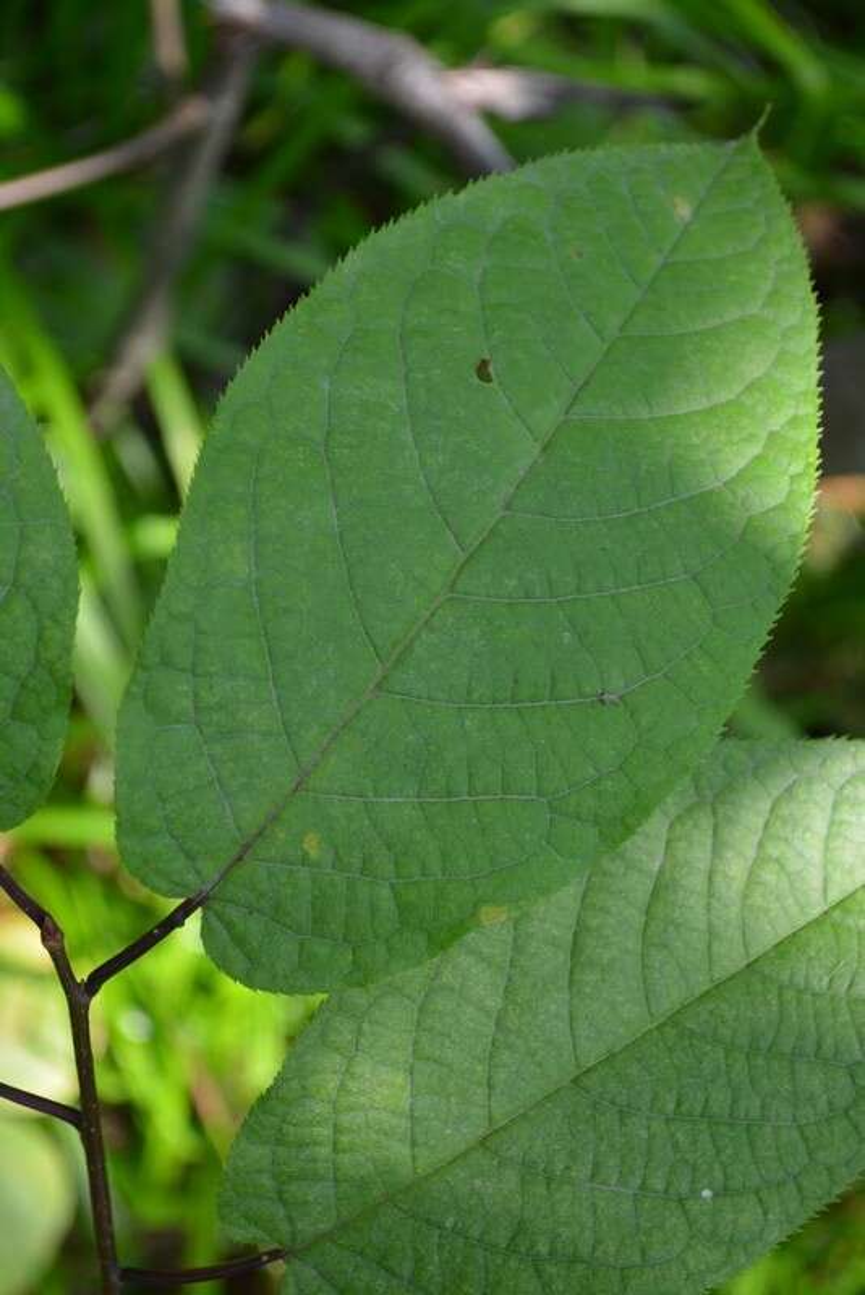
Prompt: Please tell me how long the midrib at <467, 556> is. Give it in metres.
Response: 0.100

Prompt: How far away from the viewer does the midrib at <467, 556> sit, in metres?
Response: 0.217

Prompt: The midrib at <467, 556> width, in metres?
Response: 0.001

